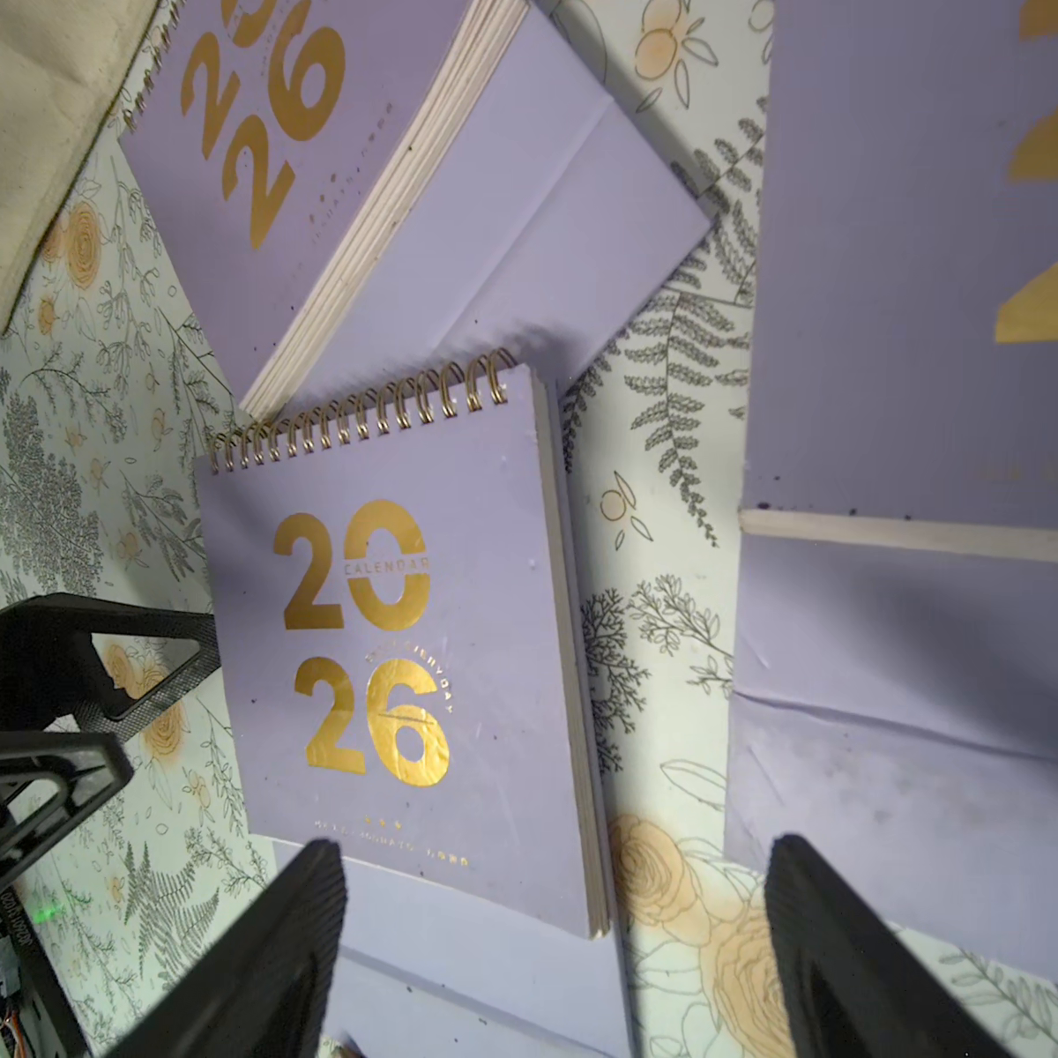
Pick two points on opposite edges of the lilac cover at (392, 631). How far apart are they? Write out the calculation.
Real size ≈ 13.3 cm
Edge pixels: (370, 417), (419, 876)
Size in the image = sqrt((419 - 370)^2 + (876 - 417)^2) = 462 px
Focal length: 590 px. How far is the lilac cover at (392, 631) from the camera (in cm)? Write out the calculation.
Depth = focal length * real size / size in the image = 590 * 13.3 / 462 = 17.0 cm
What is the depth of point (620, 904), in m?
0.16
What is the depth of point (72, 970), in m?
0.37
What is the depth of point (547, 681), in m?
0.15
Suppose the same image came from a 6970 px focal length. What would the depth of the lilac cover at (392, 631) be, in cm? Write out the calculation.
Depth = focal length * real size / size in the image = 6970 * 13.3 / 462 = 200.7 cm
